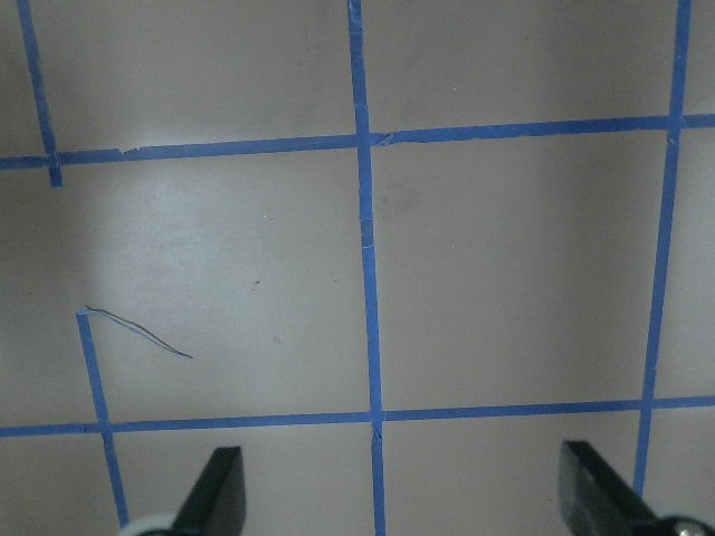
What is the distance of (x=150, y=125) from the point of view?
0.40 meters

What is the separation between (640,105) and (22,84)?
1.545 ft

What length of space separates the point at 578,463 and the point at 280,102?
0.34 meters

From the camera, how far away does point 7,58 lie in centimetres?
38.6

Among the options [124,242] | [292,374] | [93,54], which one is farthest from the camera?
[292,374]

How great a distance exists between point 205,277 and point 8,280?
167mm

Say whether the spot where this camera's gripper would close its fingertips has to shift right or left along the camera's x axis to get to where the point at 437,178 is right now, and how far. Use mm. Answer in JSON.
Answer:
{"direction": "right", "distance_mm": 47}

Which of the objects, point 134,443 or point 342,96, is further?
point 134,443

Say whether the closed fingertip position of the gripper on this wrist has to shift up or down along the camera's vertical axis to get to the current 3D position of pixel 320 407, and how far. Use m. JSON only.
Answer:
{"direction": "down", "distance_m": 0.068}

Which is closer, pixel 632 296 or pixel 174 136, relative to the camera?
pixel 174 136

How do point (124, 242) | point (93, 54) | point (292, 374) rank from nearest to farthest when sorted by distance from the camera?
point (93, 54) < point (124, 242) < point (292, 374)

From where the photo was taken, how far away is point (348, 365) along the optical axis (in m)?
0.45

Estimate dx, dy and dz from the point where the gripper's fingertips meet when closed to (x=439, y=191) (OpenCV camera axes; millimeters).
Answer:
(49, -118, 251)

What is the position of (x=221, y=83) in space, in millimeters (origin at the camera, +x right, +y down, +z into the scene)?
(-108, -137, 390)

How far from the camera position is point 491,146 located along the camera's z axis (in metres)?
0.40

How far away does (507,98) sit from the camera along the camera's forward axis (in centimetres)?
39.2

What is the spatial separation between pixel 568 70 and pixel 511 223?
0.398 feet

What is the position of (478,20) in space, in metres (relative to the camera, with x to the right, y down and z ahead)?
(0.084, -0.179, 0.378)

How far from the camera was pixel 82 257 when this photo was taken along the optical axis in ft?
1.40

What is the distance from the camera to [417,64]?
38.6 cm

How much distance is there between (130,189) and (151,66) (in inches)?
3.78

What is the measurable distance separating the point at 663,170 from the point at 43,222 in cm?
49.8

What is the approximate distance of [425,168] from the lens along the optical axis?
40.6 cm

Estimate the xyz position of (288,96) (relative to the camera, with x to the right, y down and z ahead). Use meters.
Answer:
(-0.057, -0.128, 0.393)

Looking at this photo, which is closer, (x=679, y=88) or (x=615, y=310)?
(x=679, y=88)

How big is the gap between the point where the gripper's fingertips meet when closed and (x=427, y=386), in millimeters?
303

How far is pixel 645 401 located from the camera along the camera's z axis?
0.46 metres
